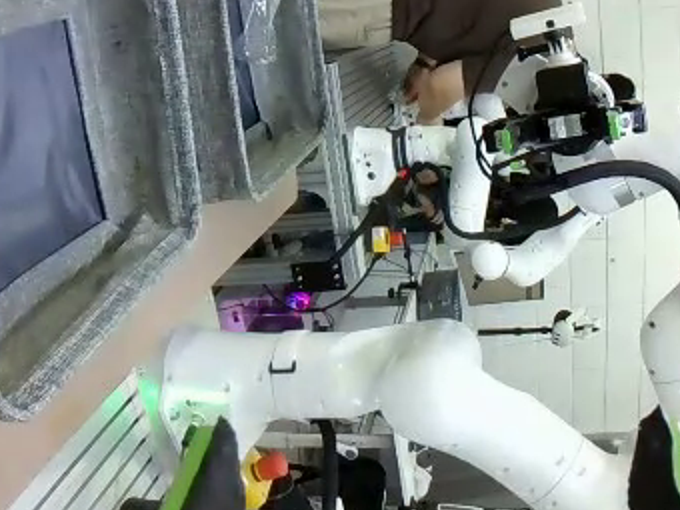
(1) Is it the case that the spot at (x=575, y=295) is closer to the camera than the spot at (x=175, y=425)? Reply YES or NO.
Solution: NO.
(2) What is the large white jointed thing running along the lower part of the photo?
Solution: It is a white robot arm.
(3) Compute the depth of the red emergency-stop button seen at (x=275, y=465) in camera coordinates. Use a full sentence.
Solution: The camera sees the red emergency-stop button seen at (x=275, y=465) at a depth of 40.2 inches.
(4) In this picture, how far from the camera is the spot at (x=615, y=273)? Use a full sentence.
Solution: Along the camera's viewing axis, the spot at (x=615, y=273) is 134.5 inches out.
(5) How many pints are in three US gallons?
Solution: 24 pints
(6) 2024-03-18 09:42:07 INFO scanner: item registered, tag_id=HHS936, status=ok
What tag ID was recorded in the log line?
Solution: HHS936
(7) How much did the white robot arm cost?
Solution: I can't tell from the photo.
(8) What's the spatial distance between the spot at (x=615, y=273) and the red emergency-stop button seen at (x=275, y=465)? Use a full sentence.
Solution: distance from the spot at (x=615, y=273) to the red emergency-stop button seen at (x=275, y=465) is roughly 110.7 inches
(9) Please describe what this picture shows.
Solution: The picture, which appears turned on its side, shows white robot arms in a workspace with grey fabric-like bins on a tan surface and a person partly visible in the background.
